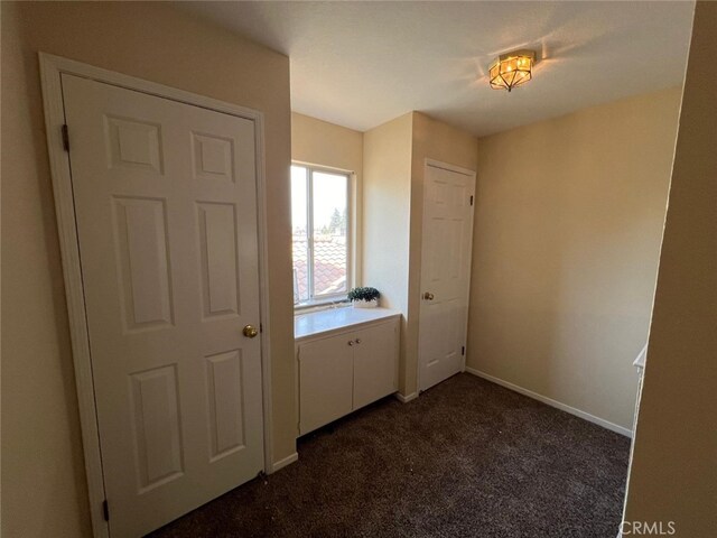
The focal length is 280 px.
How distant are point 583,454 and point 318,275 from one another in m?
2.29

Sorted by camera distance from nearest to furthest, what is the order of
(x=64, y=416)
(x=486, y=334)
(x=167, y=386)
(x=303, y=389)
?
(x=64, y=416) < (x=167, y=386) < (x=303, y=389) < (x=486, y=334)

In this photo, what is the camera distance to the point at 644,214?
191 cm

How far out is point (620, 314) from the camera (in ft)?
6.70

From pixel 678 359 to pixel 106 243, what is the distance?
68.2 inches

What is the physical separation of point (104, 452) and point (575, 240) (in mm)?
3123

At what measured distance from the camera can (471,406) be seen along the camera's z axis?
2.39m

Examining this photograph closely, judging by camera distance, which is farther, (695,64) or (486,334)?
(486,334)

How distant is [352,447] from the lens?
1.90 meters

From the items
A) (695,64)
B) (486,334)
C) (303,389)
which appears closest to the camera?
(695,64)

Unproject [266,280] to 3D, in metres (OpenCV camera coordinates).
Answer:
(-0.50, 0.06, 1.54)

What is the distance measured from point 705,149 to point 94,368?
6.18ft

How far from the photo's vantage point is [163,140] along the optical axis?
122cm

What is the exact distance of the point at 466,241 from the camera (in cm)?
280

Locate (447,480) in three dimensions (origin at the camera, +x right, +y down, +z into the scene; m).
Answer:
(0.52, 1.24, 1.66)

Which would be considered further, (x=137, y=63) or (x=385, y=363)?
(x=385, y=363)

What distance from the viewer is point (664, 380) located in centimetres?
53

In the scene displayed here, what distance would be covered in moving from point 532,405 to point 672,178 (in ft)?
8.27

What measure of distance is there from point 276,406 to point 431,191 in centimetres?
198

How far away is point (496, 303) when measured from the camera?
2729 millimetres

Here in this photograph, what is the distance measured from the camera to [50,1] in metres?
1.00

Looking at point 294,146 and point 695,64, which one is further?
point 294,146

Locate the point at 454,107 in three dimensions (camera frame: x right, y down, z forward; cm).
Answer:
(72, -121, 212)
